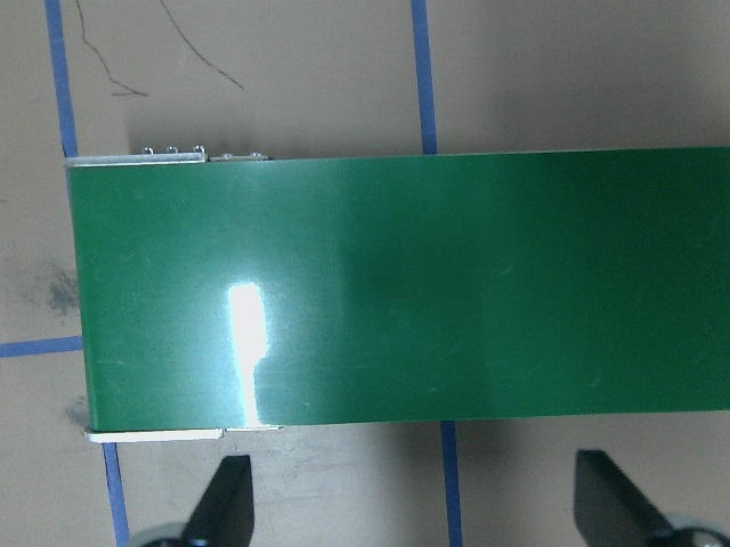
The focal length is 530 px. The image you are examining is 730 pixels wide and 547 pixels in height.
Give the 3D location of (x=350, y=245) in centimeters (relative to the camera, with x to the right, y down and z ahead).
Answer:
(-1.1, -1.6, 30.5)

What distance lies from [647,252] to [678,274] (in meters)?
0.02

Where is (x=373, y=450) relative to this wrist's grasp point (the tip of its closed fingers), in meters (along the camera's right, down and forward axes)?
(-0.009, 0.071, 0.221)

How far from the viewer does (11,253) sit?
0.37m

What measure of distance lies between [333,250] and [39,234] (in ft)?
0.72

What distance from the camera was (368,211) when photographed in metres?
0.30

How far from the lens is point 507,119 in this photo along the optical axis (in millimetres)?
361

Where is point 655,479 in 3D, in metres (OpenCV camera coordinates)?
(0.209, 0.152, 0.385)

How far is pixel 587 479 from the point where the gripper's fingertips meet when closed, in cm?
5.1

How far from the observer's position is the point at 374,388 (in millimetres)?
310

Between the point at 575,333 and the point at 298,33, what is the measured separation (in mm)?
264

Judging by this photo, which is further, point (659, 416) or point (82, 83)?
point (659, 416)

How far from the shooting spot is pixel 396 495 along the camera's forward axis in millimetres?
385

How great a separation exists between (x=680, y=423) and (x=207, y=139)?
1.289 feet

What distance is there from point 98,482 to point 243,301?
0.20 meters

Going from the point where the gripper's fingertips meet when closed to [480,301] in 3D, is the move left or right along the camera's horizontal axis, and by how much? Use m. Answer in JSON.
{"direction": "right", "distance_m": 0.053}

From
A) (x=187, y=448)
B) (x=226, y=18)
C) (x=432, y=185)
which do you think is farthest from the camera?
(x=187, y=448)

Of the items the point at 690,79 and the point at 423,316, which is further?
the point at 690,79

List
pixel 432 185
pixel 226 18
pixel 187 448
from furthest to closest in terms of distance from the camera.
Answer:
1. pixel 187 448
2. pixel 226 18
3. pixel 432 185

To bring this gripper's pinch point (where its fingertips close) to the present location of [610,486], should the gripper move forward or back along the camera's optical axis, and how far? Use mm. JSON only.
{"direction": "back", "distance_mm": 36}

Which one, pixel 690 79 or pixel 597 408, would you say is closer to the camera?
pixel 597 408

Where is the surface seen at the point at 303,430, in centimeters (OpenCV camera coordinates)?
(-4.8, 11.4, 38.0)

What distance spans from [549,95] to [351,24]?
14.2 cm

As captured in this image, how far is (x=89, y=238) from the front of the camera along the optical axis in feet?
0.98

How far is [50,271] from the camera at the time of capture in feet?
1.21

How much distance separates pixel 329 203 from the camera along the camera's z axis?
303mm

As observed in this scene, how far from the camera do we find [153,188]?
29.7cm
